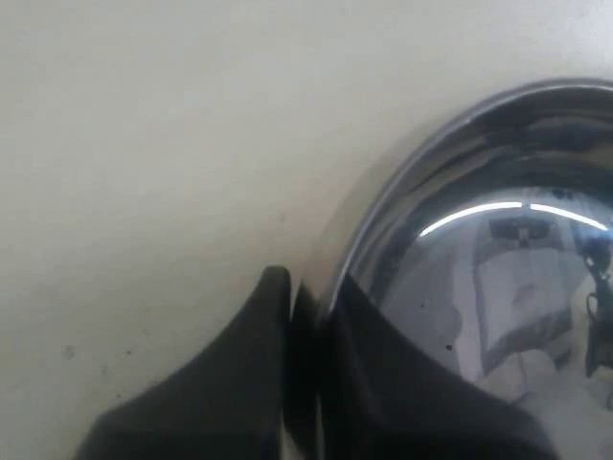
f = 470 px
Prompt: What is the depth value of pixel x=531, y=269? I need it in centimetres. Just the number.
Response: 16.6

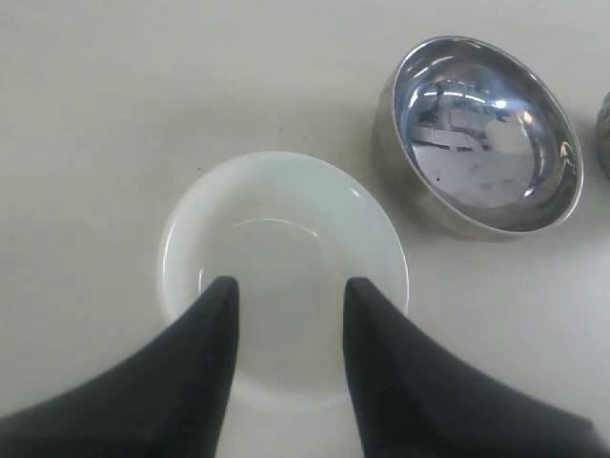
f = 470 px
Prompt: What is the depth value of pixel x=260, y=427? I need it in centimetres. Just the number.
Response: 24.7

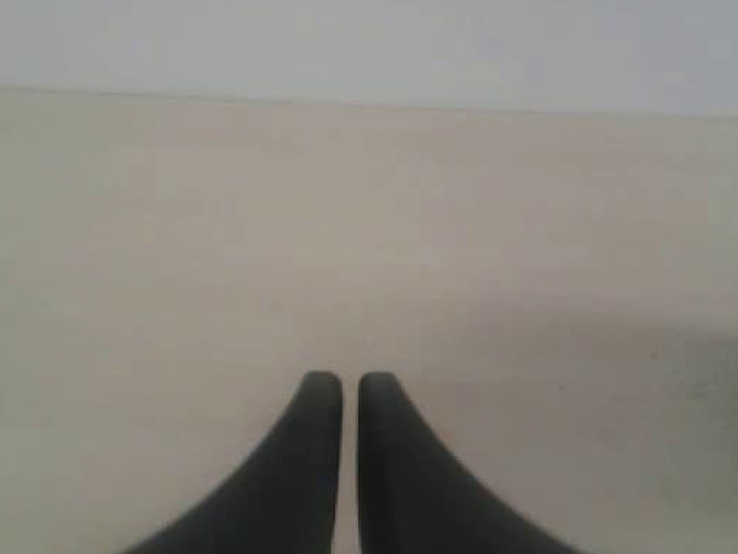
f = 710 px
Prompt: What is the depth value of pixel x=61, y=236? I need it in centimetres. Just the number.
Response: 46.1

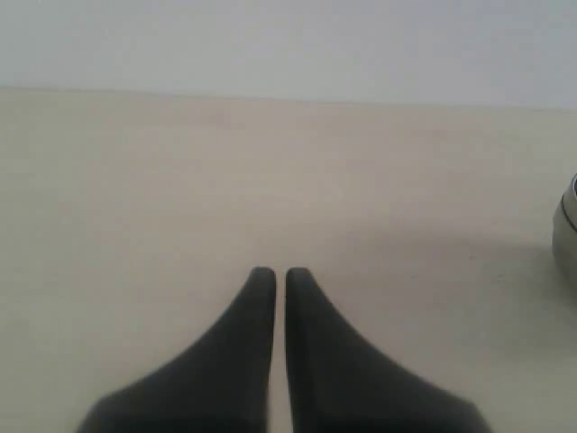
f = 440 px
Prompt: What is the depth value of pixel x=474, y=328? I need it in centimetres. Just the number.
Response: 32.1

